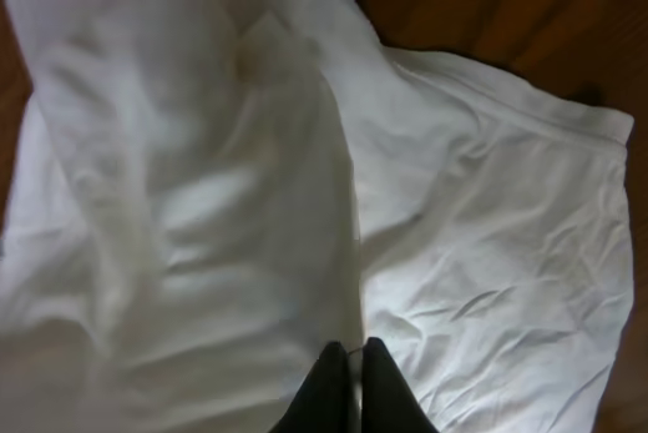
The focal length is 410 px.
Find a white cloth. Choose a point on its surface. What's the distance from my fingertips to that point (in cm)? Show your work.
Where the fingertips would meet: pixel (354, 371), depth: about 9.5 cm
White cloth: pixel (175, 292), depth: about 21.5 cm
Forward = object depth - fingertip depth = 21.5 - 9.5 = 12.0 cm
Right of the fingertips: about -9.6 cm
Down from the fingertips: about 0.2 cm
Total distance = sqrt(forward^2 + right^2 + down^2) = sqrt(12.0^2 + (-9.6)^2 + 0.2^2) = 15.4 cm
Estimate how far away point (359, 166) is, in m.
0.203
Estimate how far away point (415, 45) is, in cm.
18.8
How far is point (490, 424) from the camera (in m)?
0.261
